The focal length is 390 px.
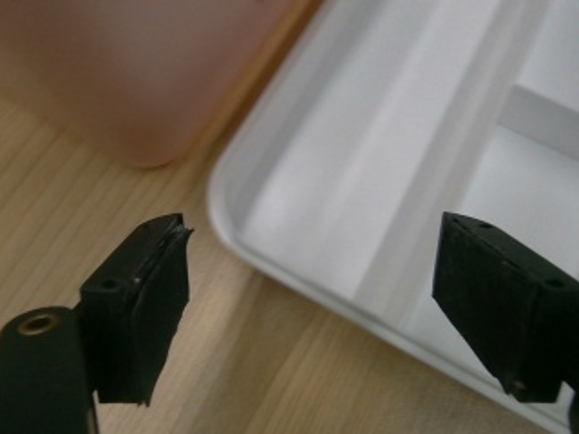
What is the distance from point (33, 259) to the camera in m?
0.15

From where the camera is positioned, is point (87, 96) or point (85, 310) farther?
point (87, 96)

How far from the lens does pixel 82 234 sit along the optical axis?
0.513ft

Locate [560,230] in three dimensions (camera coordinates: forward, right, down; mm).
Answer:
(165, 111, 6)

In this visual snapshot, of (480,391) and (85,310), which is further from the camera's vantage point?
(480,391)

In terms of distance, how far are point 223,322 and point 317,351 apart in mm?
37

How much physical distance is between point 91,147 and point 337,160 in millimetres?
107

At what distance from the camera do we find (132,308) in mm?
66

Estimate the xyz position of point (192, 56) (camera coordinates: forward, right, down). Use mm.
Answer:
(130, -33, -54)

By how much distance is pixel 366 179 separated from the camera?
168mm

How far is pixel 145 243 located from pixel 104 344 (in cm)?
2.3

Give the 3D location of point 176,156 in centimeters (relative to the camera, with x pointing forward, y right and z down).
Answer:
(16.2, -4.7, -2.5)

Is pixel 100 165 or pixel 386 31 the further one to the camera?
pixel 386 31

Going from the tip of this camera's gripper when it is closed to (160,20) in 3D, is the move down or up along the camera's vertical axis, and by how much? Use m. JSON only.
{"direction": "up", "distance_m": 0.063}

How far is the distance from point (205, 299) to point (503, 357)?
0.10m

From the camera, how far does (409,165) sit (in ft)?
0.56

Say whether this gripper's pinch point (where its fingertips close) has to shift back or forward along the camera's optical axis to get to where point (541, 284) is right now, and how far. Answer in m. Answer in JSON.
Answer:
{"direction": "back", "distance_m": 0.045}

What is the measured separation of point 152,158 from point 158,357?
0.10 metres

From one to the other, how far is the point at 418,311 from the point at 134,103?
12.7 centimetres

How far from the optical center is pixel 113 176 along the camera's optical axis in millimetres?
164

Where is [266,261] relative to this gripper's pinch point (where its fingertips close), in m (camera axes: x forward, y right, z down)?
(0.034, -0.013, 0.009)

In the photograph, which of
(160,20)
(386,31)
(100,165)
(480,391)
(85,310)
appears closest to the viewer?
(85,310)

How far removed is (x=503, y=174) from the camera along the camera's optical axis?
0.17m

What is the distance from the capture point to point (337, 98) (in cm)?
17.8

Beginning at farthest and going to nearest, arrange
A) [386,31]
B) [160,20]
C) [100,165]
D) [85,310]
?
[386,31]
[100,165]
[160,20]
[85,310]

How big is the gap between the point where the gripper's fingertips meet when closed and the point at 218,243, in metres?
0.06

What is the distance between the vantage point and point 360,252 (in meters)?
0.16
